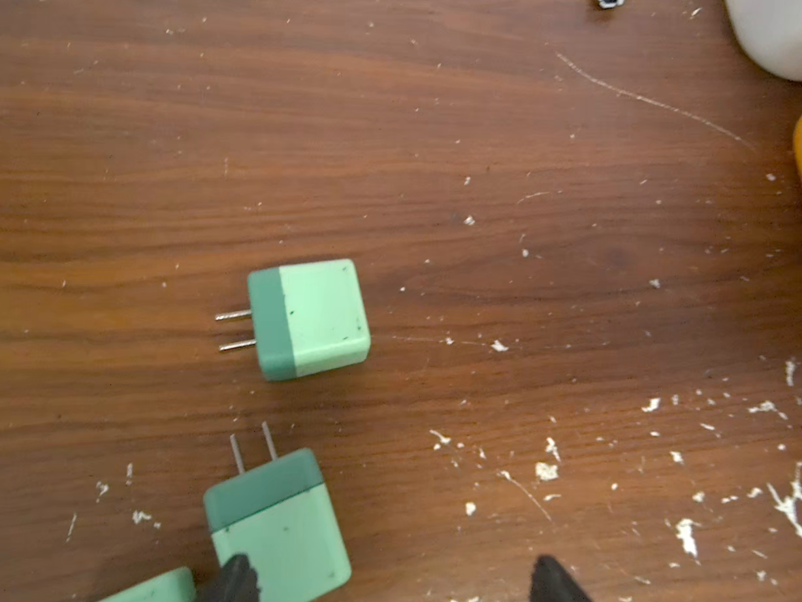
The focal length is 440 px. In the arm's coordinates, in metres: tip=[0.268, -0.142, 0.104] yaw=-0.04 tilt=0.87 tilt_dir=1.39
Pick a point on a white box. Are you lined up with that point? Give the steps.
White box: at (764, 3)
Where the gripper would land, going straight down: (351, 539)
Offset right in the picture ≈ 0.256 m
Offset up in the picture ≈ 0.295 m
Picture right, in the arm's axes = (cos(yaw), sin(yaw)) = (cos(-0.04), sin(-0.04)) = (0.999, -0.040)
Picture up, in the arm's axes = (-sin(yaw), cos(yaw)) = (0.040, 0.999)
Move = offset right · picture right + offset up · picture up = 0.256 · (0.999, -0.040) + 0.295 · (0.040, 0.999) = (0.268, 0.284) m
New position = tip + move = (0.268, -0.142) + (0.268, 0.284) = (0.536, 0.142) m
Length of the move = √(0.268² + 0.284²) = 0.390 m
Lined up (within 0.02 m)? 0.390 ≥ 0.02, so no
